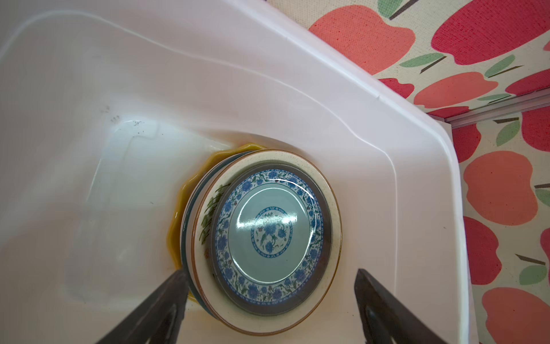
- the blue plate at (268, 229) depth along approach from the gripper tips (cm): 11
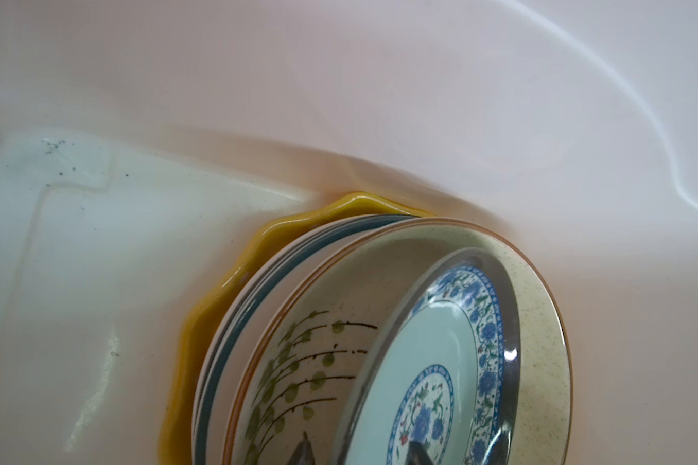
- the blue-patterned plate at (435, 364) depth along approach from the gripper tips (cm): 6
